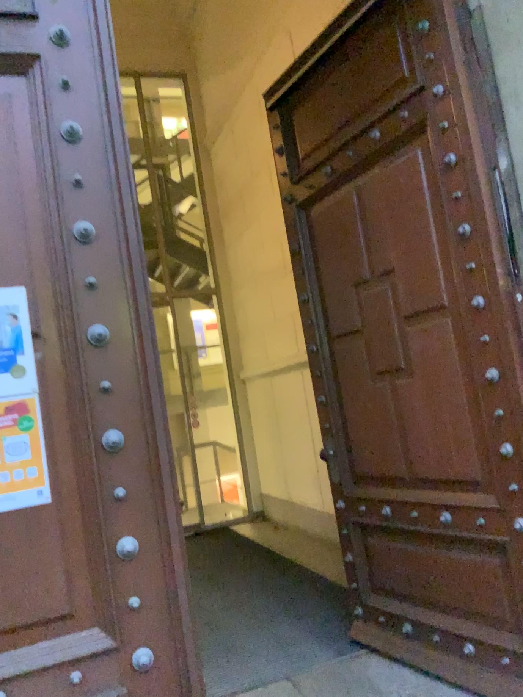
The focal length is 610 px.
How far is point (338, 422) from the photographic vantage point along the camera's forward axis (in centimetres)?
339

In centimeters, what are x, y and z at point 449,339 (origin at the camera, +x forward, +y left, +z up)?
(266, -83, 4)

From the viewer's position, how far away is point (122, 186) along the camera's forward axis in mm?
1833

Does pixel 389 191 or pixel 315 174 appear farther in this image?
pixel 315 174

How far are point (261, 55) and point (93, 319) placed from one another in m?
2.65

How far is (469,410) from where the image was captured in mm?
2597

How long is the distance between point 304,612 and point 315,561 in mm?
866

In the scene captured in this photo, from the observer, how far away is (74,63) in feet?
6.00

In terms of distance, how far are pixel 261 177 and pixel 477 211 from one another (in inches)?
72.9

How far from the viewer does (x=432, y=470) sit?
2.84m

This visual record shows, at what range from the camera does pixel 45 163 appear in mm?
1764

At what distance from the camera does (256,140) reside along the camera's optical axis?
3.90m

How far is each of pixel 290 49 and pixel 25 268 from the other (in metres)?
2.41

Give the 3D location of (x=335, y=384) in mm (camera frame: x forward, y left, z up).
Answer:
(3404, -417, -205)

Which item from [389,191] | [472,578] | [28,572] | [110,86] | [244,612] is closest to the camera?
[28,572]

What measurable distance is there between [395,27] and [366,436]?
1.99 meters

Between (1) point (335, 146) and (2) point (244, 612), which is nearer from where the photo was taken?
(1) point (335, 146)

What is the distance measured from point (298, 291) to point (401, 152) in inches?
43.1

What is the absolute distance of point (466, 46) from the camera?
7.95 feet

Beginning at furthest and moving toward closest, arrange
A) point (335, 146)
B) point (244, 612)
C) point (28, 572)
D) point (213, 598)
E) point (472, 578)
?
1. point (213, 598)
2. point (244, 612)
3. point (335, 146)
4. point (472, 578)
5. point (28, 572)

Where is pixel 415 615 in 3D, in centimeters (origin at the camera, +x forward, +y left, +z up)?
(301, -76, -132)

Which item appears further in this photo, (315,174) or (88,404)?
(315,174)

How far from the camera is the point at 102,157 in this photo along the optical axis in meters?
1.81
